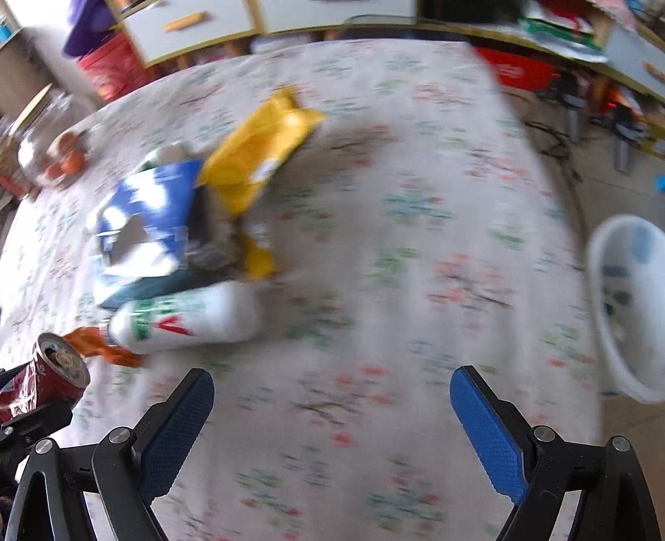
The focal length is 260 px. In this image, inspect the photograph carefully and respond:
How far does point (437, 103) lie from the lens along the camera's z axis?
0.223 m

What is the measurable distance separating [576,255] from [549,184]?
6.7cm

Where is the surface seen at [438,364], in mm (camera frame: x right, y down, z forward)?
(63, 53, 155)

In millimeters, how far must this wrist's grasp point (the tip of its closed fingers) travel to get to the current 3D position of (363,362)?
40

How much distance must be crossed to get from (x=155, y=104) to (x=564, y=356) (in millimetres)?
571

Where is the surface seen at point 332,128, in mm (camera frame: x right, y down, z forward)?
(1, -131, 229)

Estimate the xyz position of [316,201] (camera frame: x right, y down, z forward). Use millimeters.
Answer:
(-11, -55, 205)

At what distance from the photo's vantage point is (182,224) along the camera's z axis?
0.482ft

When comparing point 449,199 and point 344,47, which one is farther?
point 344,47

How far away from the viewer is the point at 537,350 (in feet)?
0.478

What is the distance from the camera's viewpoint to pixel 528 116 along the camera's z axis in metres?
0.557

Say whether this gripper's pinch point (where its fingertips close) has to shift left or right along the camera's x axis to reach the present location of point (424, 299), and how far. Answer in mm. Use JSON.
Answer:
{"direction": "right", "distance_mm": 56}

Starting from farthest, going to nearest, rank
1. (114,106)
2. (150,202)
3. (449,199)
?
(114,106) > (449,199) > (150,202)

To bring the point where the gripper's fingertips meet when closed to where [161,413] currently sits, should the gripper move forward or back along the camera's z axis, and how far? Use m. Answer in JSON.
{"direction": "back", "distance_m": 0.058}

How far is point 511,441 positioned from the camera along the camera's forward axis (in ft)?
0.191

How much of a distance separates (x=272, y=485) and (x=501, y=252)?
0.216 meters

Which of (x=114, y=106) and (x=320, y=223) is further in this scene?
(x=114, y=106)

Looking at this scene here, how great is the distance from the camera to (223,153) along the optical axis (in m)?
0.193

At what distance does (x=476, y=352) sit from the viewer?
0.503 ft

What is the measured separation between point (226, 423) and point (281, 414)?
0.040 m

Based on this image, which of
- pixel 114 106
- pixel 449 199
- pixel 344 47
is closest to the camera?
pixel 449 199

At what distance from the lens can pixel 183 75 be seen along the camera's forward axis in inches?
12.38

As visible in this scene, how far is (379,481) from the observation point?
135 millimetres

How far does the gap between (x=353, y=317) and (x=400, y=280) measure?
0.124 ft

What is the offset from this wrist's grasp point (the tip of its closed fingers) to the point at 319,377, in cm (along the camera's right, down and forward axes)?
(-0.8, 2.4, 3.4)

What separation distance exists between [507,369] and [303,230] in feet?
0.546

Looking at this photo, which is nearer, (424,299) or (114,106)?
(424,299)
